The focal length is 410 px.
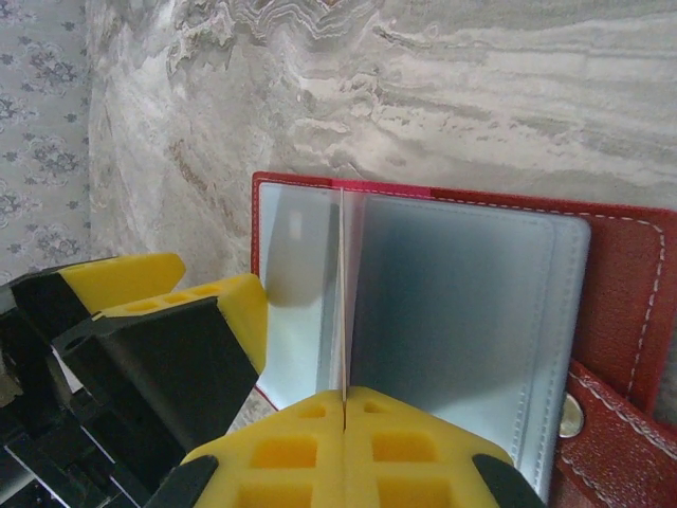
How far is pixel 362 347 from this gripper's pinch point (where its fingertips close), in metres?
0.04

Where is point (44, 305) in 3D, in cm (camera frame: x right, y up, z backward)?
(-14.9, -2.6, -20.7)

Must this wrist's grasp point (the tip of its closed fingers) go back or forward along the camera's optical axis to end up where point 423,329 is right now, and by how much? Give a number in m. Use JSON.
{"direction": "forward", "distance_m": 0.022}

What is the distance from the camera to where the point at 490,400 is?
0.331 feet

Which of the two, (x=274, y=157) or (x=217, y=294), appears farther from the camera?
(x=274, y=157)

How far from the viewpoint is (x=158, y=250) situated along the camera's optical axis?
320mm

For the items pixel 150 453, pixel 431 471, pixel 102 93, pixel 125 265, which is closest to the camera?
pixel 431 471

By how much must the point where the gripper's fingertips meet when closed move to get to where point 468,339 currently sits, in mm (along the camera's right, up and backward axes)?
(31, 14, -11)

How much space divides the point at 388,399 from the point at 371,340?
48 millimetres

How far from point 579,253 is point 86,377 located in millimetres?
132

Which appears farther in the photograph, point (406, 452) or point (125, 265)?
point (125, 265)

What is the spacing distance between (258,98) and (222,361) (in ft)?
0.40

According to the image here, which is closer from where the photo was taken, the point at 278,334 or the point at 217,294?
the point at 217,294

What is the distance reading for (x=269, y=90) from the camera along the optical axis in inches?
7.33

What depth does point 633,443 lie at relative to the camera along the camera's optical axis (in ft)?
0.26

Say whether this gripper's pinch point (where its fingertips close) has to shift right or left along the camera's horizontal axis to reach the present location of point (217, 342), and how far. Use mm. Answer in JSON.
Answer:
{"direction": "left", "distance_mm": 43}

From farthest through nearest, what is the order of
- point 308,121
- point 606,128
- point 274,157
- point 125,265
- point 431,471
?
point 125,265 → point 274,157 → point 308,121 → point 606,128 → point 431,471

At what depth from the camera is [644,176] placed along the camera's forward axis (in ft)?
0.27

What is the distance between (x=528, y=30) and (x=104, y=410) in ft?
0.51

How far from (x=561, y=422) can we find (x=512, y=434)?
0.49 inches

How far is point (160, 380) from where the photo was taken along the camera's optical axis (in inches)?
5.03

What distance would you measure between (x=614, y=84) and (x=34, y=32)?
2.124 feet

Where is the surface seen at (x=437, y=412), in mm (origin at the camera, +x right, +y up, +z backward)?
(27, -44, -114)

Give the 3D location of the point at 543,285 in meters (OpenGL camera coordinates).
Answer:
(0.044, -0.007, -0.089)

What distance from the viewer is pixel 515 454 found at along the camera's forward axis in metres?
0.10

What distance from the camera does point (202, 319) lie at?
13.8 cm

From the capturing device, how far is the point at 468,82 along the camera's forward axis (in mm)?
110
